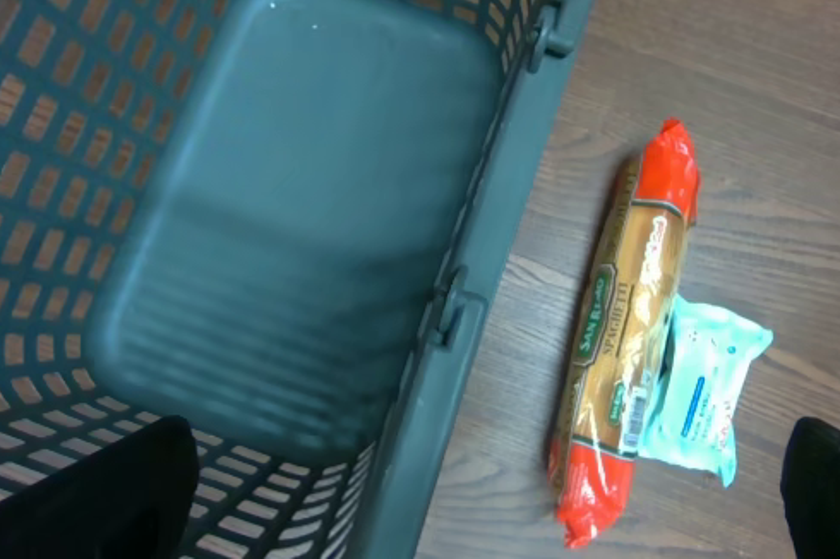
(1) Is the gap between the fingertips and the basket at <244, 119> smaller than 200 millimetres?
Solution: no
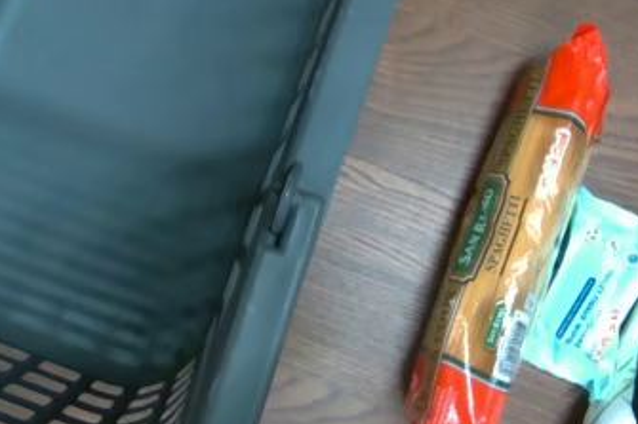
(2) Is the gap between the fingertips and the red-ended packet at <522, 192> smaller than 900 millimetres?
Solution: yes
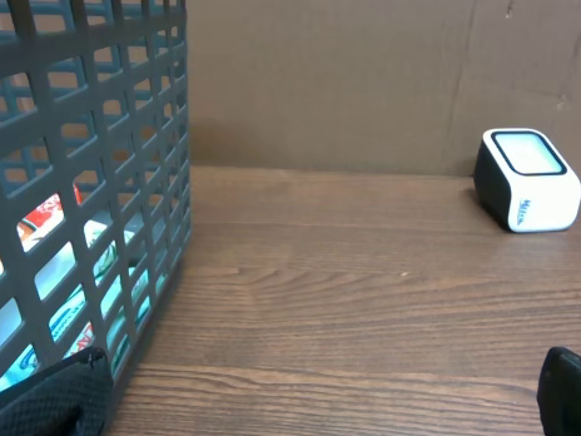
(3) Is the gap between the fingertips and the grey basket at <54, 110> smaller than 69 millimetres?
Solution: no
